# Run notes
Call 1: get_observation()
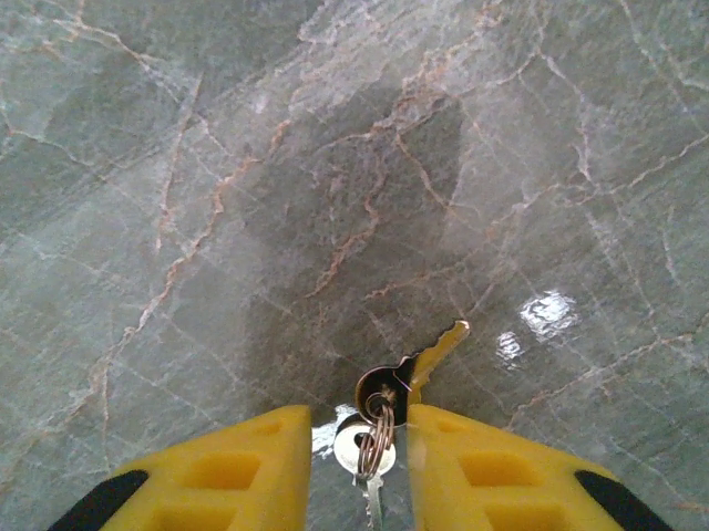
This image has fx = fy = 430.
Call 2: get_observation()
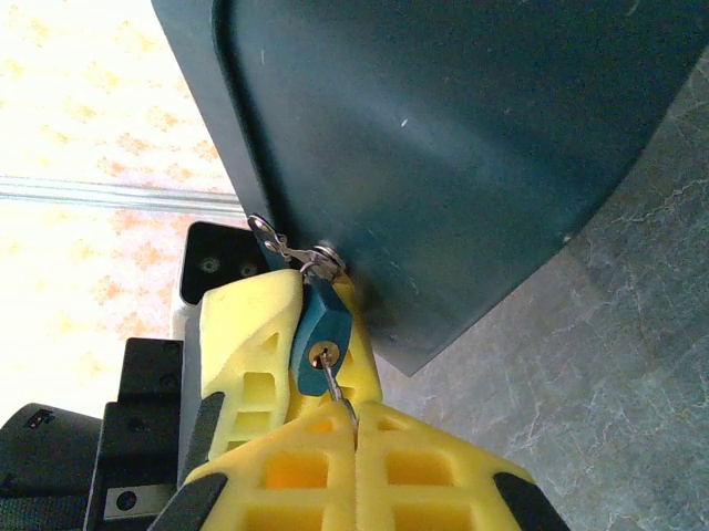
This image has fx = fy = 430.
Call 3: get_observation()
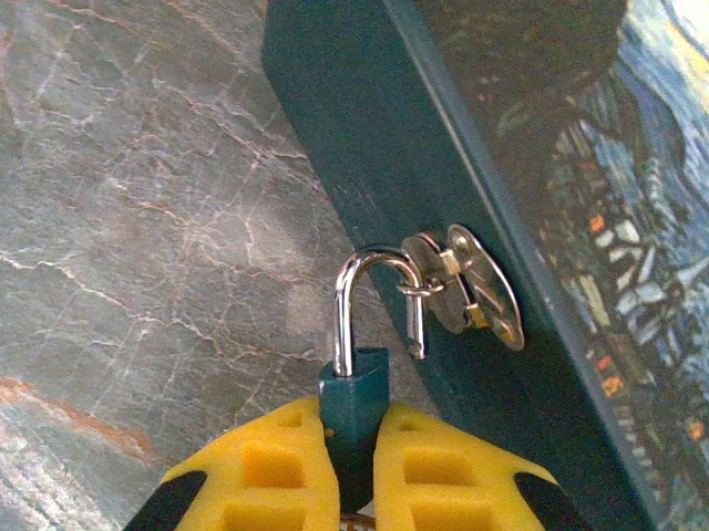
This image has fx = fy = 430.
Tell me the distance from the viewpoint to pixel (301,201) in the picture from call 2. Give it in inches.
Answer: 4.3
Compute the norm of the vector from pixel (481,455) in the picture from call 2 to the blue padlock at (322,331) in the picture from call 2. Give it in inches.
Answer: 2.0
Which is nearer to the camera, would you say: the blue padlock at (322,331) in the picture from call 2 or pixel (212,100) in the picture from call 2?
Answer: pixel (212,100) in the picture from call 2
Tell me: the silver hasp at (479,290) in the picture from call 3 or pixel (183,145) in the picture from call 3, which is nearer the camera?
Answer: silver hasp at (479,290) in the picture from call 3
